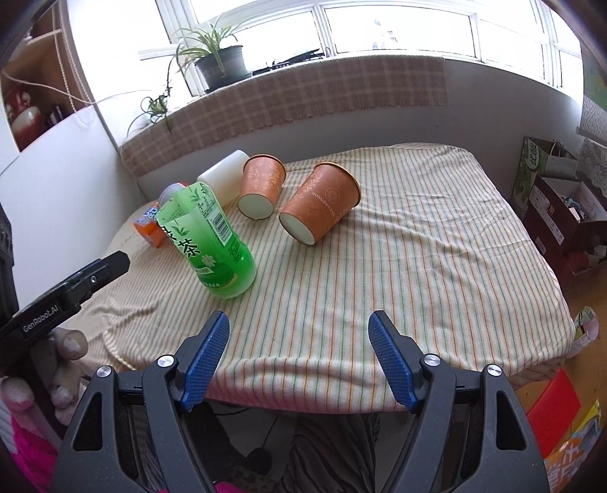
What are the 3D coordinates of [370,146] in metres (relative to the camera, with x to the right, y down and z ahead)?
(0.170, -0.254, 0.500)

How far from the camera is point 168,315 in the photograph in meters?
0.258

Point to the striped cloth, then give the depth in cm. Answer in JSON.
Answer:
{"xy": [417, 235], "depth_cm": 23.6}

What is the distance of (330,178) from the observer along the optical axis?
25.4 centimetres

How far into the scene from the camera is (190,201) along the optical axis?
0.216 meters

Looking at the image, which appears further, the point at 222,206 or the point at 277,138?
the point at 277,138

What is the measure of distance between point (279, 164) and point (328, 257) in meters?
0.180

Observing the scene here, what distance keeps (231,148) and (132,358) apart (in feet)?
1.698

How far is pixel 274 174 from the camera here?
0.332 m

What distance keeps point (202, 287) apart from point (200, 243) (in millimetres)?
103

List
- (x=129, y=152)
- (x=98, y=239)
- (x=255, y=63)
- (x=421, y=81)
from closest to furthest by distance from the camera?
(x=421, y=81) < (x=98, y=239) < (x=129, y=152) < (x=255, y=63)

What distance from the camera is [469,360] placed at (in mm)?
139

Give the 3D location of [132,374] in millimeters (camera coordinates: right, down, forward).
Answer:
(-64, 47, 63)

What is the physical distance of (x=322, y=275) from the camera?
0.245 m

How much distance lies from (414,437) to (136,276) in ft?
1.411

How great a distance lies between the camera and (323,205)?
0.247 m

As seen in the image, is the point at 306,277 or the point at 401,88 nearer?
the point at 306,277

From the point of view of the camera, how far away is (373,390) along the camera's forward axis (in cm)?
15.2
